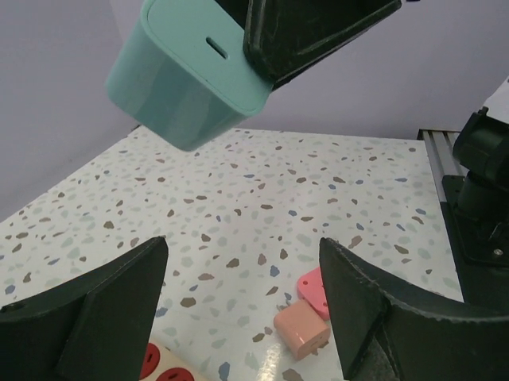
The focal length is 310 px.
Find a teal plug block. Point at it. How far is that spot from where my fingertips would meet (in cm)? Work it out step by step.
Where the fingertips would meet: pixel (242, 244), depth ≈ 14.8 cm
Teal plug block: pixel (183, 77), depth ≈ 8.7 cm
Ahead = object depth - fingertip depth = 8.7 - 14.8 = -6.1 cm
Right of the fingertips ≈ -1.3 cm
Down from the fingertips ≈ -5.7 cm
Distance = sqrt(ahead^2 + right^2 + down^2) = sqrt((-6.1)^2 + (-1.3)^2 + (-5.7)^2) = 8.4 cm
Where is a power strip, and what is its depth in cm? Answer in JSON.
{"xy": [163, 365], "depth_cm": 28.3}
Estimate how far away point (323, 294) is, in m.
0.350
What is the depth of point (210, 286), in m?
0.391
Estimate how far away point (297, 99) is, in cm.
73.6
